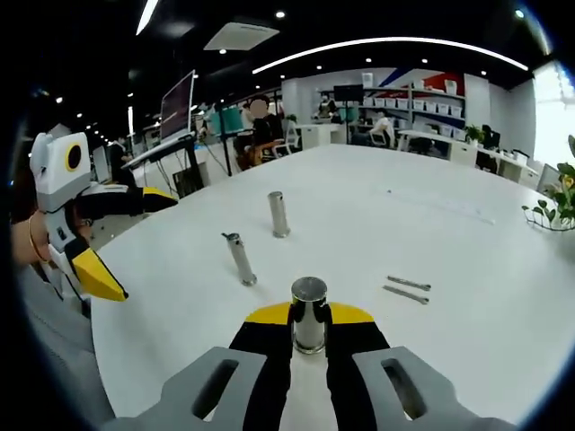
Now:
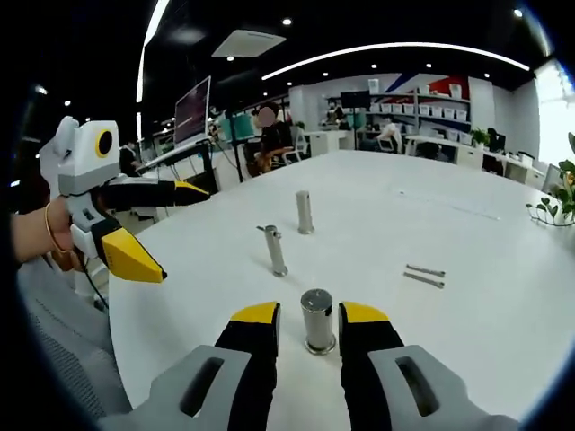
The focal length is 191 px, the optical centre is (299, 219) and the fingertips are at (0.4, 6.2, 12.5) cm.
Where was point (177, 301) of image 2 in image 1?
[151, 311]
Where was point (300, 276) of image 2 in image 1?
[270, 283]
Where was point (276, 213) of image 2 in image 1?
[252, 213]
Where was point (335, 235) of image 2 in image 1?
[312, 239]
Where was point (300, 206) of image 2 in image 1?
[273, 209]
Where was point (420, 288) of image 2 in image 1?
[402, 304]
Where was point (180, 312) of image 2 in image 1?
[153, 322]
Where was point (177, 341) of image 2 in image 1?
[153, 351]
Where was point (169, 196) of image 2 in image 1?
[138, 203]
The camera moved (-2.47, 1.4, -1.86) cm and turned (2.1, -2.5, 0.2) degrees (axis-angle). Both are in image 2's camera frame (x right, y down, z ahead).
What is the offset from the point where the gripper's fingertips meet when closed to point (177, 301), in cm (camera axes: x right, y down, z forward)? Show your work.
Same point in image 1: (151, 311)
Lens distortion: too large to triangulate
Estimated depth ~ 18.2 cm
Right of the camera ~ -14.9 cm
Down from the camera ~ 10.0 cm
Offset = (right, down, depth) - fingertips = (-14.9, 10.0, 18.2) - (0.4, 6.2, 12.5) = (-15.3, 3.8, 5.7) cm
Is that point where the fingertips would close? no
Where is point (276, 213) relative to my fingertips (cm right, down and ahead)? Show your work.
Same point in image 1: (252, 213)
Lens distortion: small
Corrected for the turn = (252, 213) rotated by (-2.1, 2.5, -0.2) degrees = (261, 220)
Parallax in x = 261 - 276 = -15 px
Pixels from centre = 261 - 299 = -38 px
Depth = (focal length * move right - pixels from centre * move ahead) / parallax = (191 * (-2.47) - (-38) * (-1.86)) / (-15) = (-471.77 - 70.68) / (-15) = -542.45 / (-15) = 36.2 cm
Right of the camera = (x - centre x) * depth / focal length = (276 - 299) * 36.2 / 191 = -4.4 cm
Down from the camera = (y - centre y) * depth / focal length = (213 - 219) * 36.2 / 191 = -1.1 cm
Offset = (right, down, depth) - fingertips = (-4.4, -1.1, 36.2) - (0.4, 6.2, 12.5) = (-4.8, -7.3, 23.7) cm
Is that point where the fingertips would close? no
